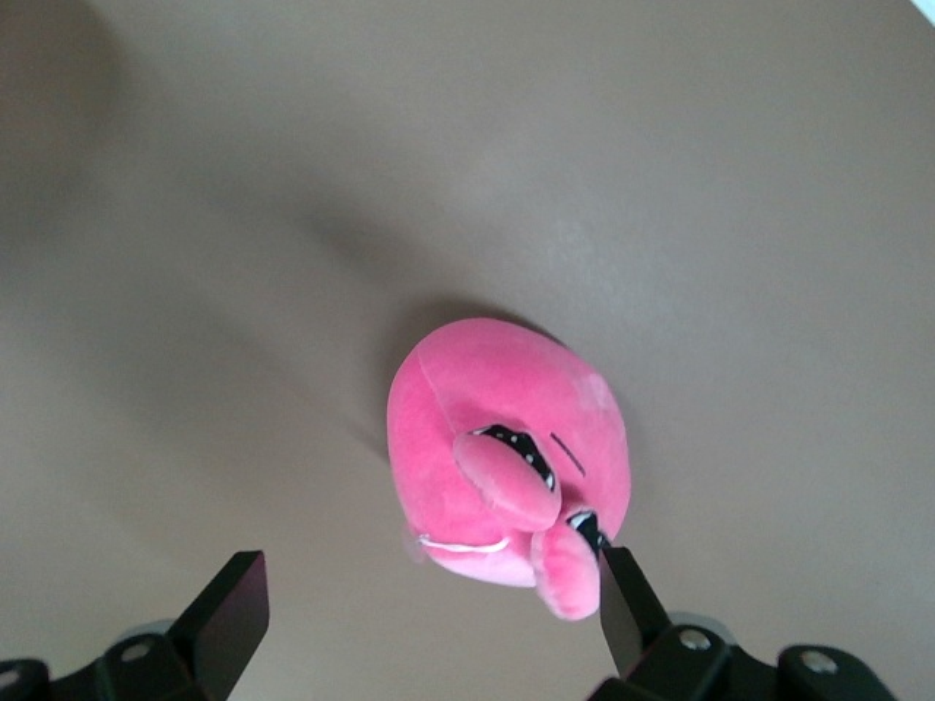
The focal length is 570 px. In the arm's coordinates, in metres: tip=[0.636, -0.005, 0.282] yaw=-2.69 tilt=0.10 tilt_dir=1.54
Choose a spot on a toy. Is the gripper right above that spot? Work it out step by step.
Toy: at (507, 434)
Where the gripper would land: (462, 396)
Offset right in the picture ~ 0.025 m
Offset up in the picture ~ -0.012 m
Picture right, in the arm's axes = (cos(yaw), sin(yaw)) = (cos(-2.69), sin(-2.69)) = (-0.900, -0.436)
Picture up, in the arm's axes = (-sin(yaw), cos(yaw)) = (0.436, -0.900)
Move = offset right * picture right + offset up * picture up = 0.025 * (-0.900, -0.436) + (-0.012) * (0.436, -0.900) = (-0.028, 0.000) m
Goal = tip + move = (0.636, -0.005) + (-0.028, 0.000) = (0.608, -0.005) m
Length of the move = sqrt((-0.028)**2 + 0.000**2) = 0.028 m
Lined up (within 0.02 m)? 0.028 >= 0.02, so no
